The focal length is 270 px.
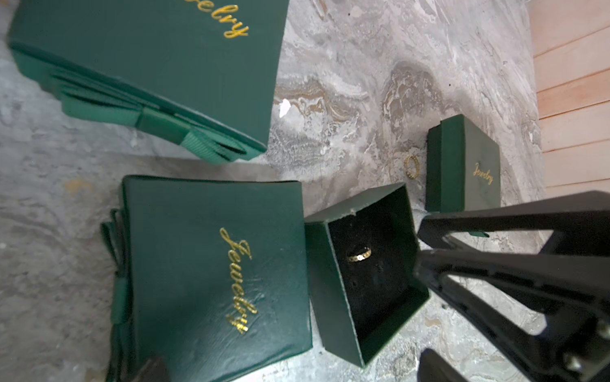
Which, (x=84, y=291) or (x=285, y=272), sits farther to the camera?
(x=285, y=272)

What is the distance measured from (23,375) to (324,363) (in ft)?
0.472

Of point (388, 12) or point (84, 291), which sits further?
point (388, 12)

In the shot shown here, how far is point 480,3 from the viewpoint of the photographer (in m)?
0.412

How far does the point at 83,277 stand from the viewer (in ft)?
0.331

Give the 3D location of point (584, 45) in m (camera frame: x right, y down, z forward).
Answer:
(0.526, -0.255, 0.561)

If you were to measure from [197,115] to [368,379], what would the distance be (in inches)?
7.75

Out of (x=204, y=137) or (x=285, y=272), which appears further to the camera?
(x=285, y=272)

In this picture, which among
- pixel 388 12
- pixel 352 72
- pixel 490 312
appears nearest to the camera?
pixel 490 312

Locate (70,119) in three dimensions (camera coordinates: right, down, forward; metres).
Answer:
(-0.093, -0.026, 0.105)

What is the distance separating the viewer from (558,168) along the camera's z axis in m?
0.581

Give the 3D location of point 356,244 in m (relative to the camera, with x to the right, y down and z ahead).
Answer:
(0.034, 0.034, 0.183)

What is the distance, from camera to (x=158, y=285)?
98 mm

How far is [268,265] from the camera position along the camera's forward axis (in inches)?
5.06

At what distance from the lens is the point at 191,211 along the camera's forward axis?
110mm

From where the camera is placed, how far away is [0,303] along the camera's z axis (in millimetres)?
86

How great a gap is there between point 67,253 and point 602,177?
0.779 m

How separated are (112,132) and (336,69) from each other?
0.500 ft

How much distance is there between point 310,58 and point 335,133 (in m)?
0.049

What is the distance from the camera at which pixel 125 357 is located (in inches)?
3.70

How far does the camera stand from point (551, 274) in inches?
3.97

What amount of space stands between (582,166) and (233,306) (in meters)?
0.722

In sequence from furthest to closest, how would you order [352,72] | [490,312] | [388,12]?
[388,12], [352,72], [490,312]
